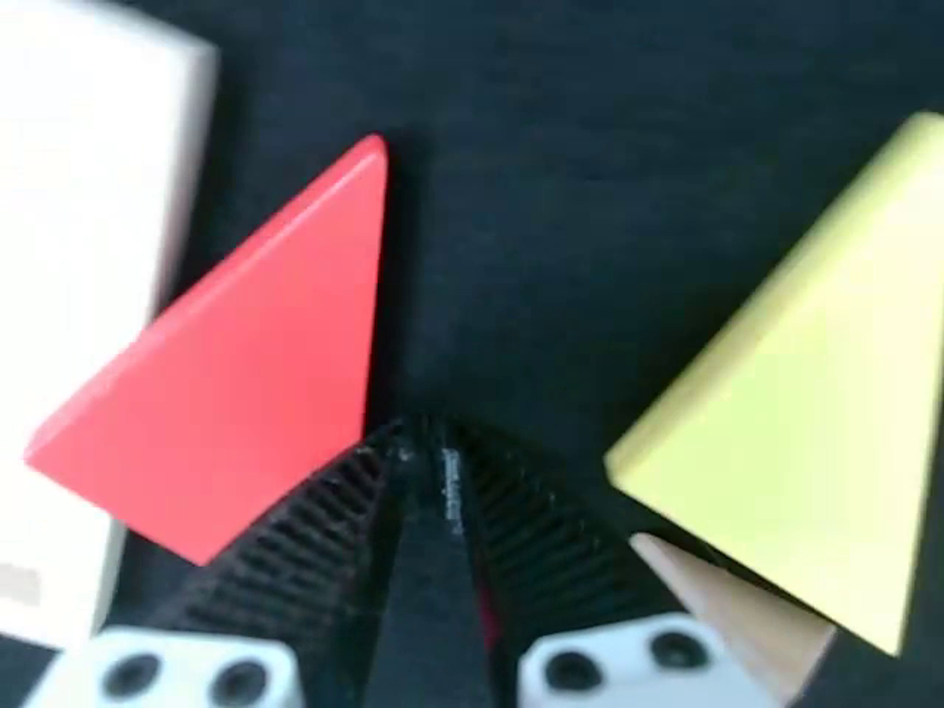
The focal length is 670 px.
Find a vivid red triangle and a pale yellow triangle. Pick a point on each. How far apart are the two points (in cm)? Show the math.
Vivid red triangle: at (238, 394), depth ≈ 11.1 cm
Pale yellow triangle: at (778, 640), depth ≈ 12.9 cm
Gap in the image plane ≈ 10.9 cm
Depth gap = 12.9 - 11.1 = 1.8 cm
Straight-line distance = sqrt(gap in the image plane^2 + depth gap^2) = sqrt(10.9^2 + 1.8^2) = 11.0 cm
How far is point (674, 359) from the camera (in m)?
0.111
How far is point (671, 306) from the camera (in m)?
0.106
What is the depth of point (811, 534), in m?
0.119
